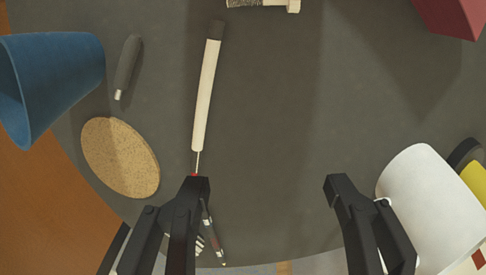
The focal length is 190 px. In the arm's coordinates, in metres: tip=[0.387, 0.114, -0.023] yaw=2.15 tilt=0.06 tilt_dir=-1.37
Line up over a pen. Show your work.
Pen: at (205, 91)
Going straight down, the gripper lands at: (266, 137)
Error right in the image ≈ -0.039 m
Error up in the image ≈ 0.036 m
Image right, in the arm's axes = (cos(yaw), sin(yaw)) = (cos(2.15), sin(2.15)) = (-0.547, 0.837)
Image up, in the arm's axes = (-sin(yaw), cos(yaw)) = (-0.837, -0.547)
Move = error right × image right + error up × image up = -0.039 × (-0.547, 0.837) + 0.036 × (-0.837, -0.547) = (-0.009, -0.052) m
New position = tip + move = (0.387, 0.114) + (-0.009, -0.052) = (0.378, 0.062) m
Length of the move = √((-0.009)² + (-0.052)²) = 0.053 m
Lined up already (within 0.02 m)? 0.053 ≥ 0.02, so no
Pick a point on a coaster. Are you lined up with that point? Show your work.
Coaster: at (120, 157)
Going straight down, the gripper lands at: (266, 137)
Error right in the image ≈ -0.129 m
Error up in the image ≈ -0.022 m
Image right, in the arm's axes = (cos(yaw), sin(yaw)) = (cos(2.15), sin(2.15)) = (-0.547, 0.837)
Image up, in the arm's axes = (-sin(yaw), cos(yaw)) = (-0.837, -0.547)
Move = error right × image right + error up × image up = -0.129 × (-0.547, 0.837) + (-0.022) × (-0.837, -0.547) = (0.089, -0.096) m
New position = tip + move = (0.387, 0.114) + (0.089, -0.096) = (0.476, 0.018) m
Length of the move = √(0.089² + (-0.096)²) = 0.131 m
Lined up (within 0.02 m)? 0.131 ≥ 0.02, so no
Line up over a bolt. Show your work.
Bolt: at (290, 3)
Going straight down, the gripper lands at: (266, 137)
Error right in the image ≈ 0.010 m
Error up in the image ≈ 0.087 m
Image right, in the arm's axes = (cos(yaw), sin(yaw)) = (cos(2.15), sin(2.15)) = (-0.547, 0.837)
Image up, in the arm's axes = (-sin(yaw), cos(yaw)) = (-0.837, -0.547)
Move = error right × image right + error up × image up = 0.010 × (-0.547, 0.837) + 0.087 × (-0.837, -0.547) = (-0.078, -0.039) m
New position = tip + move = (0.387, 0.114) + (-0.078, -0.039) = (0.309, 0.075) m
Length of the move = √((-0.078)² + (-0.039)²) = 0.087 m
Lined up already (within 0.02 m)? 0.087 ≥ 0.02, so no
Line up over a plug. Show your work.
Plug: at (126, 64)
Going straight down, the gripper lands at: (266, 137)
Error right in the image ≈ -0.091 m
Error up in the image ≈ 0.058 m
Image right, in the arm's axes = (cos(yaw), sin(yaw)) = (cos(2.15), sin(2.15)) = (-0.547, 0.837)
Image up, in the arm's axes = (-sin(yaw), cos(yaw)) = (-0.837, -0.547)
Move = error right × image right + error up × image up = -0.091 × (-0.547, 0.837) + 0.058 × (-0.837, -0.547) = (0.001, -0.108) m
New position = tip + move = (0.387, 0.114) + (0.001, -0.108) = (0.388, 0.006) m
Length of the move = √(0.001² + (-0.108)²) = 0.108 m
Lined up already (within 0.02 m)? 0.108 ≥ 0.02, so no
